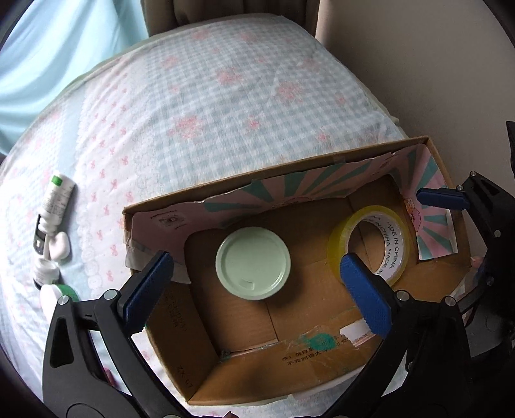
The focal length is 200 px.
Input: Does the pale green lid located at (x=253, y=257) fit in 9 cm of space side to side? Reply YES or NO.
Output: YES.
